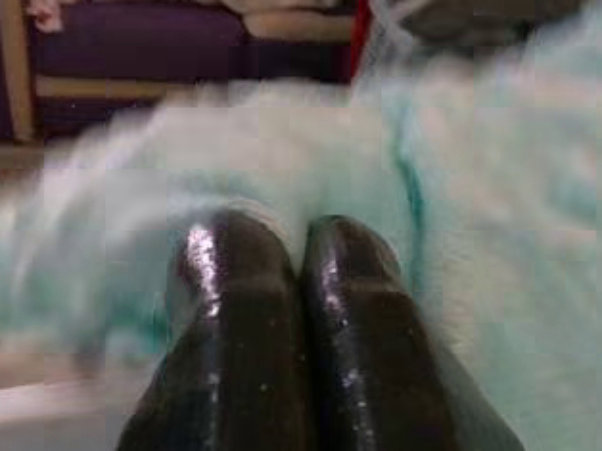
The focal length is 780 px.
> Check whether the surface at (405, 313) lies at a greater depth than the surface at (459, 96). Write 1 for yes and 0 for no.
0
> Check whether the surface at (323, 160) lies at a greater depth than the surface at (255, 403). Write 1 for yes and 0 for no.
1
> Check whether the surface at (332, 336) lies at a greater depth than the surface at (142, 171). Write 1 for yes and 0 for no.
0
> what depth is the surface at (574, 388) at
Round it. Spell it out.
eleven centimetres
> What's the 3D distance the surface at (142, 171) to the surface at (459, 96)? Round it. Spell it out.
six centimetres
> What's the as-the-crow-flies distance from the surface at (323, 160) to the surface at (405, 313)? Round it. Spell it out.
five centimetres
